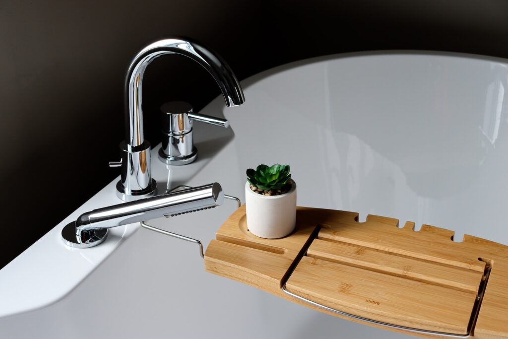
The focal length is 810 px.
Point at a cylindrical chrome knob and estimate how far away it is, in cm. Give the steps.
Pixel: (181, 132)
Endpoints: (169, 164), (191, 105)
Span in pixels = sqrt((191 - 169)^2 + (164 - 105)^2) = 63 px
Physical span ≈ 9.6 cm
Depth = focal length * physical span / span in pixels = 810 * 9.6 / 63 = 123.4 cm
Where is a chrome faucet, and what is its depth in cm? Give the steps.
Pixel: (134, 110)
Endpoints: (117, 194), (199, 44)
Span in pixels = sqrt((199 - 117)^2 + (194 - 44)^2) = 171 px
Physical span ≈ 23.2 cm
Depth = focal length * physical span / span in pixels = 810 * 23.2 / 171 = 109.9 cm
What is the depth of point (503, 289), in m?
0.968
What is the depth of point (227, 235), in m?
1.061
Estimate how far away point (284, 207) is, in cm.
103.2
